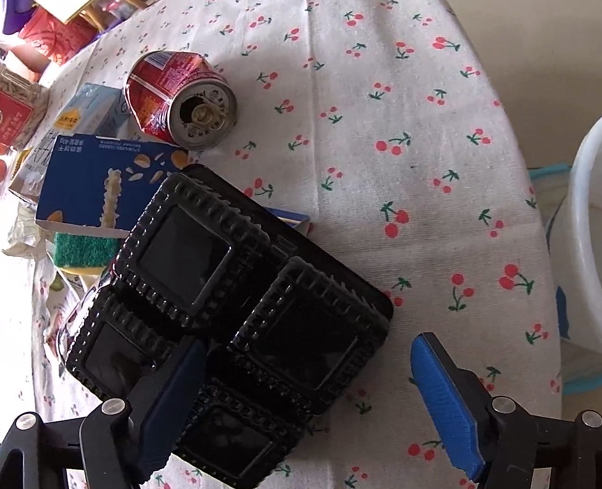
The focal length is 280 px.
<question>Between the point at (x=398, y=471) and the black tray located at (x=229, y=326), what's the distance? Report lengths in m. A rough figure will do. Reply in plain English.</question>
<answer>It comes to 0.11 m.</answer>
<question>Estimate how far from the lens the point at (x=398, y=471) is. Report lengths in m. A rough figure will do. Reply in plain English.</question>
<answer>It's about 0.12 m away.</answer>
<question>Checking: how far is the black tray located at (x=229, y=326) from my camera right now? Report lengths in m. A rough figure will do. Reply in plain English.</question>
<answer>Maybe 0.11 m.</answer>
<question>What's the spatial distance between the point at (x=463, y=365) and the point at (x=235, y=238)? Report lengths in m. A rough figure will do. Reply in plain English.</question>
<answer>Around 0.11 m, point to point.</answer>
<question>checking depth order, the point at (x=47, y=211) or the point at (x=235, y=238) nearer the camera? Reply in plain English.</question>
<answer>The point at (x=235, y=238) is closer to the camera.</answer>
